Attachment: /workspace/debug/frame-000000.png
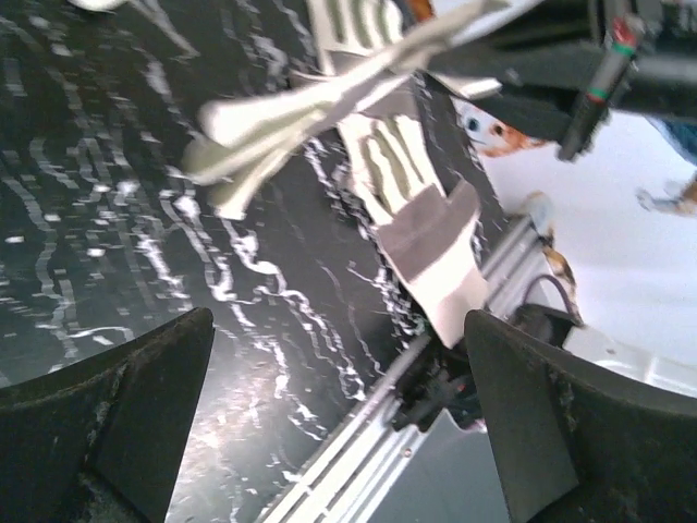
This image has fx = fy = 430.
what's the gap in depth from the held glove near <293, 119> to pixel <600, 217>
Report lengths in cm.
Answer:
approximately 39.3 centimetres
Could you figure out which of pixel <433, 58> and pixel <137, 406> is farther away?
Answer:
pixel <433, 58>
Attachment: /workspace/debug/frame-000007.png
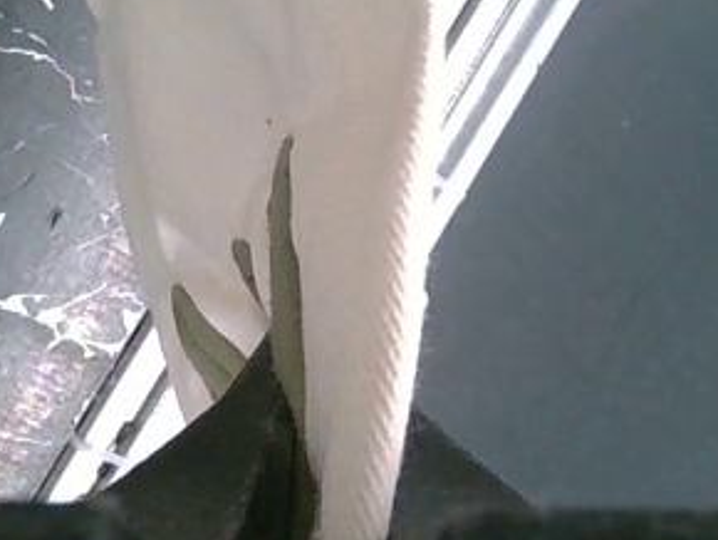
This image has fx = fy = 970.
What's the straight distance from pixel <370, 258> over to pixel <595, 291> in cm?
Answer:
approximately 38.7 centimetres
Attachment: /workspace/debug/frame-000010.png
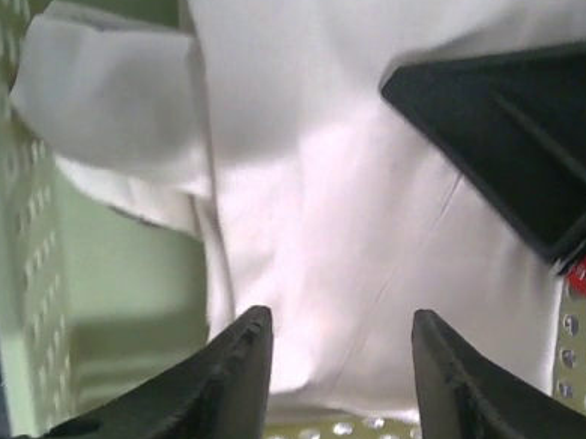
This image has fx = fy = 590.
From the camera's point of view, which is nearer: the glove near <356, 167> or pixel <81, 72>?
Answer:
pixel <81, 72>
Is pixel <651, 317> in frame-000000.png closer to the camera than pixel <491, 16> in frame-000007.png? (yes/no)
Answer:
no
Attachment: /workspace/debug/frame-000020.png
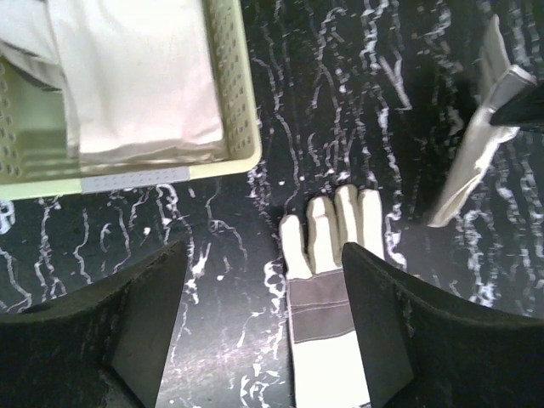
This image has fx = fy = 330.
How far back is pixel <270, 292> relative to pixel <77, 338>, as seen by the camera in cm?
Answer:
approximately 31.2 centimetres
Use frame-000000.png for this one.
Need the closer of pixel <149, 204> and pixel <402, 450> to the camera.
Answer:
pixel <149, 204>
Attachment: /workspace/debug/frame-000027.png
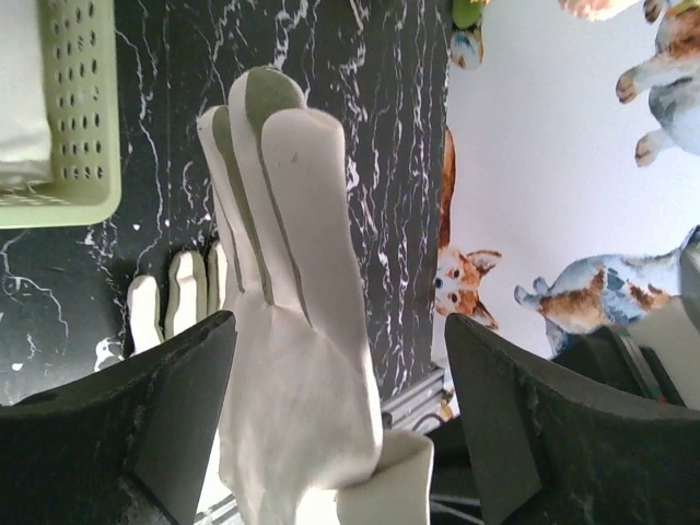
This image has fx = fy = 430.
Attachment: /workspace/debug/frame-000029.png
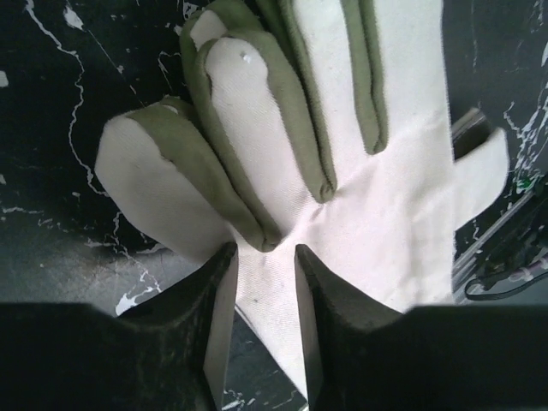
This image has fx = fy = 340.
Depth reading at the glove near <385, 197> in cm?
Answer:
approximately 17.3 centimetres
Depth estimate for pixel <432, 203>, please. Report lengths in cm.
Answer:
approximately 18.2 centimetres
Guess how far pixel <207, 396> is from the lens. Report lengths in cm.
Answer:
approximately 7.6 centimetres
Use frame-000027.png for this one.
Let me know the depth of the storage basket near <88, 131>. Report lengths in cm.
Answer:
approximately 25.3 centimetres
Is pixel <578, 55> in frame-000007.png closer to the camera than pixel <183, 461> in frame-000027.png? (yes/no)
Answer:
no
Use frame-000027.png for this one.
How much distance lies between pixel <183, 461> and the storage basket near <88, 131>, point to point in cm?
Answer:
approximately 22.7 centimetres
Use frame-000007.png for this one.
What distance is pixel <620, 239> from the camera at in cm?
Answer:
approximately 46.2 centimetres
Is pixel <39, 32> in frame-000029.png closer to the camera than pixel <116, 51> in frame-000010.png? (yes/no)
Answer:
yes
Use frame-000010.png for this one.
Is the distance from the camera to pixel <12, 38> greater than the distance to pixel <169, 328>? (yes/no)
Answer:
no
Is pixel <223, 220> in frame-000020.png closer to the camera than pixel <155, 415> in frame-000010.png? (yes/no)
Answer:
no
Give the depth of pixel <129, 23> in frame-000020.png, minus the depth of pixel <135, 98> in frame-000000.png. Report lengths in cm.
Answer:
-4.6 centimetres
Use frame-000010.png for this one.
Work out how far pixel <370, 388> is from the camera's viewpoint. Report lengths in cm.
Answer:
approximately 21.6 centimetres
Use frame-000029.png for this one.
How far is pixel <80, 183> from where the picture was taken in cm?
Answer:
approximately 11.6 centimetres
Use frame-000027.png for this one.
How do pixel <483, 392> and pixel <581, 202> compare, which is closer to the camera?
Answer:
pixel <483, 392>
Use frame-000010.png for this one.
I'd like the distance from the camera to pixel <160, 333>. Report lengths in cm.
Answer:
approximately 23.7 centimetres
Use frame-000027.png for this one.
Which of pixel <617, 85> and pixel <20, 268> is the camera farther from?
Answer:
pixel <617, 85>
